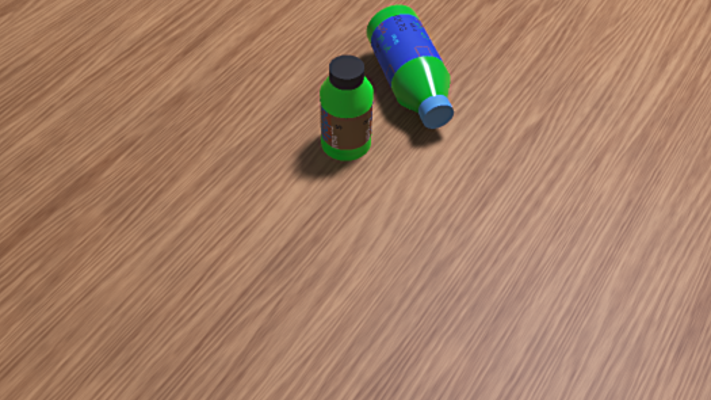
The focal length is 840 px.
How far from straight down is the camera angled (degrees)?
About 38 degrees.
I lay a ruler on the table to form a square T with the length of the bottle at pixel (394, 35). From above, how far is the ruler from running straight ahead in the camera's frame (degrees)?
About 73 degrees.
